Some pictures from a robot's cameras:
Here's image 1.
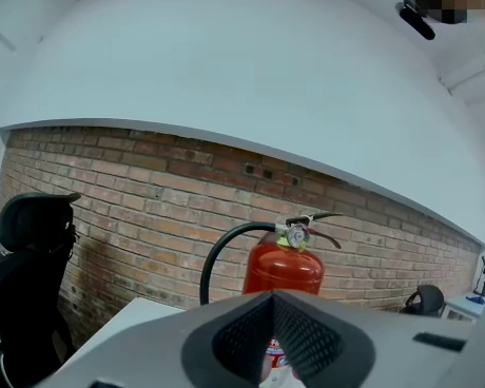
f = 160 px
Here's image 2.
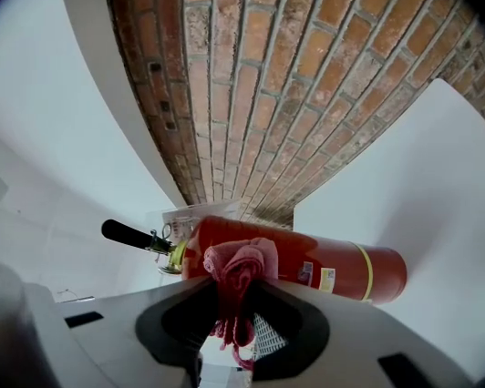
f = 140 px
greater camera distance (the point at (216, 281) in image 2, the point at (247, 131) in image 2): The point at (247, 131) in image 2.
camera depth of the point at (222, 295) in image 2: 8.9 cm.
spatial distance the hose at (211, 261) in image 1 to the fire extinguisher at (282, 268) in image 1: 10.3 cm.
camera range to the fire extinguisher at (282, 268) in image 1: 19.7 cm.
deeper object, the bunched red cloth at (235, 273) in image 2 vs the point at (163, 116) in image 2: The point at (163, 116) in image 2.
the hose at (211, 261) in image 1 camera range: 22.3 cm.
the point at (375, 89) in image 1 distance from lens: 54.2 cm.
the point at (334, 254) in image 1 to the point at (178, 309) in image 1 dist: 72.7 cm.
